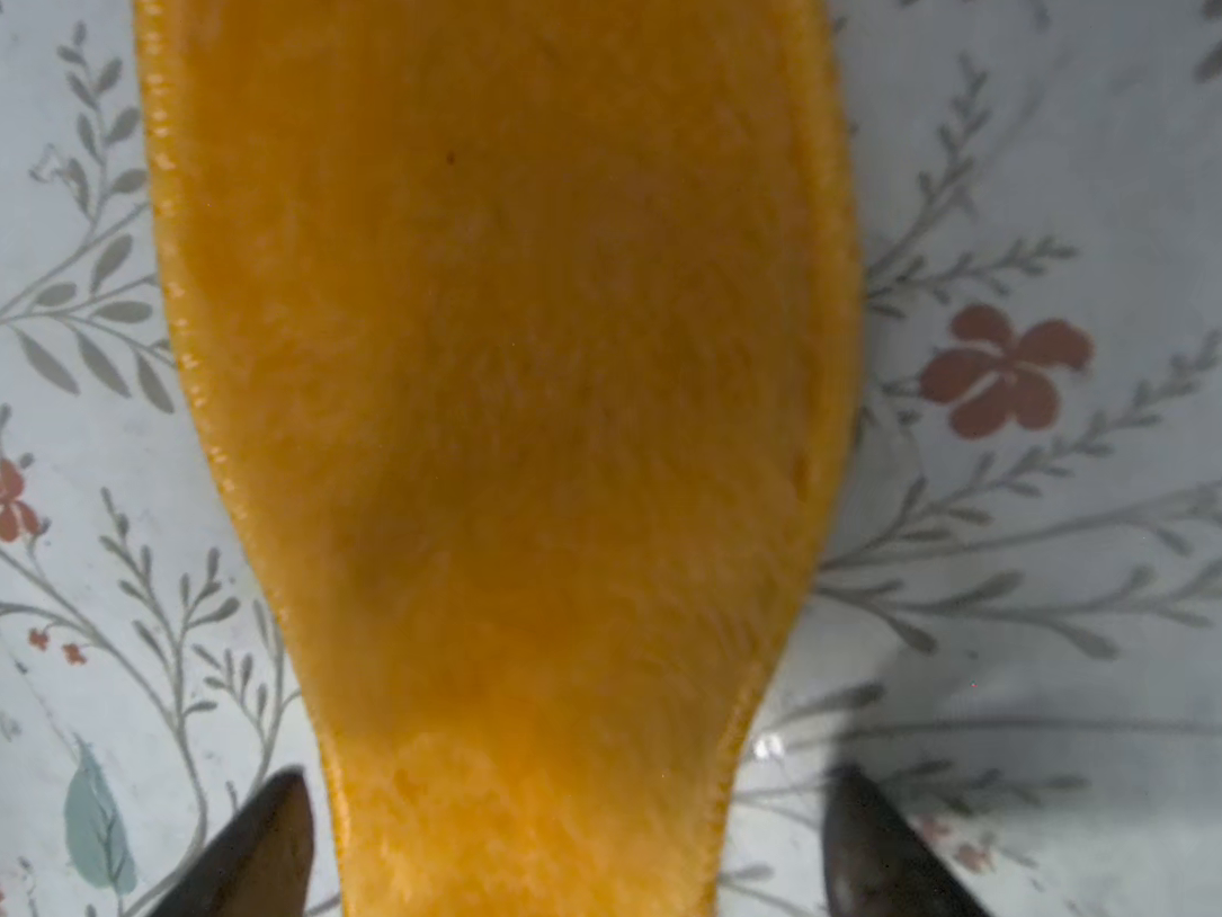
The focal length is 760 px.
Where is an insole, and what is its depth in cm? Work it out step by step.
Pixel: (507, 241)
Opposite edges: (198, 423), (856, 351)
Apparent size = √((856 − 198)² + (423 − 351)²) = 662 px
Actual size ≈ 7.8 cm
Depth = focal length × actual size / apparent size = 760 × 7.8 / 662 = 9.0 cm
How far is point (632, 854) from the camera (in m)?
0.10
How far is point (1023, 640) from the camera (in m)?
0.09
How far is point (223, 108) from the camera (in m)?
0.08
